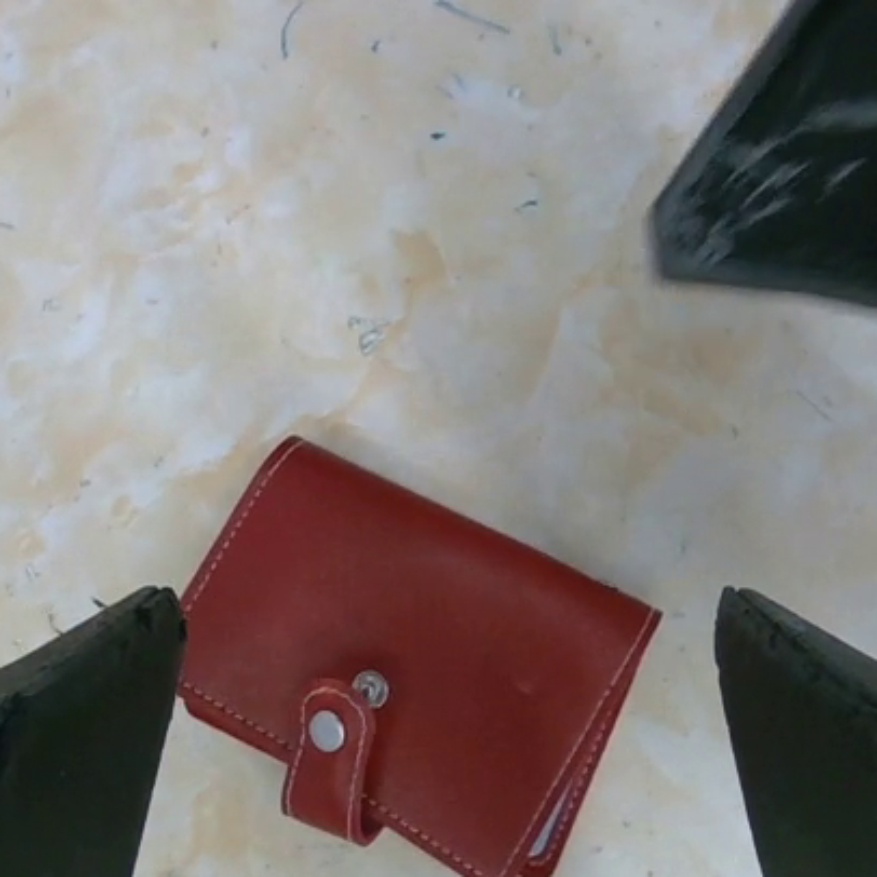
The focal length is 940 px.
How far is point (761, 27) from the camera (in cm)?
26.4
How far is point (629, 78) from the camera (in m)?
0.266
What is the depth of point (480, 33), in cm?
27.3
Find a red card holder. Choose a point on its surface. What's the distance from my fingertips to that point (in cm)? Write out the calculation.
Where the fingertips would meet: at (444, 614), depth ≈ 14.9 cm
Red card holder: at (413, 655), depth ≈ 22.5 cm
Forward = object depth - fingertip depth = 22.5 - 14.9 = 7.6 cm
Right of the fingertips ≈ -0.7 cm
Down from the fingertips ≈ 2.0 cm
Total distance = √(forward² + right² + down²) = √(7.6² + (-0.7)² + 2.0²) = 7.9 cm
